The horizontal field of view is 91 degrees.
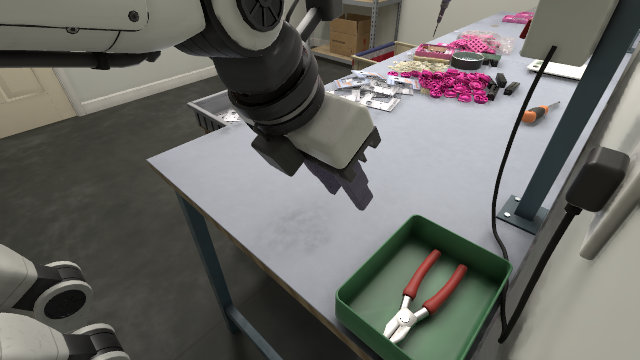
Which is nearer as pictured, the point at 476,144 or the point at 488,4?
the point at 476,144

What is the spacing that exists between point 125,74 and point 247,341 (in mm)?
2616

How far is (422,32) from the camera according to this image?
3.144 meters

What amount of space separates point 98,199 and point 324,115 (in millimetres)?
1980

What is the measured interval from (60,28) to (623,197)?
0.302 metres

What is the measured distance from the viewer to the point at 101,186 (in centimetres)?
186.1

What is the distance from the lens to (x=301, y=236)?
53.0 centimetres

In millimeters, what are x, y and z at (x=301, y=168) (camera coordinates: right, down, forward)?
(-40, -25, 685)

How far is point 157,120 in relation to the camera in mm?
2530

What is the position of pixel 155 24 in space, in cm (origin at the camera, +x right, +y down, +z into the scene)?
(-7.1, -6.7, 13.6)

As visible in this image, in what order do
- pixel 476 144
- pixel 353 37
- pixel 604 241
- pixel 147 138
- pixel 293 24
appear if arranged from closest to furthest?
pixel 604 241 < pixel 476 144 < pixel 147 138 < pixel 353 37 < pixel 293 24

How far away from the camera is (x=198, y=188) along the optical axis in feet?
2.085

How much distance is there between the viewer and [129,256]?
4.745 feet

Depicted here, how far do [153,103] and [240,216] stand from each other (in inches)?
106.18

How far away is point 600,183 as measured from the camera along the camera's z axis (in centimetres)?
22.2

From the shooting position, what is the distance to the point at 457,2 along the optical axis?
281.0cm

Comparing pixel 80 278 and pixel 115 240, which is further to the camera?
pixel 115 240

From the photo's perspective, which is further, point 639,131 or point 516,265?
point 516,265

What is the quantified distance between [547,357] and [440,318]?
0.215m

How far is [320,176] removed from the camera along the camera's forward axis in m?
0.368

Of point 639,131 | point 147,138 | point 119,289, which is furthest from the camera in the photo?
point 147,138

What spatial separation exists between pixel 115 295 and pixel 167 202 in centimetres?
56.9

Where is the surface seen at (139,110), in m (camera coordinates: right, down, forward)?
(-1.537, -0.592, 2.683)
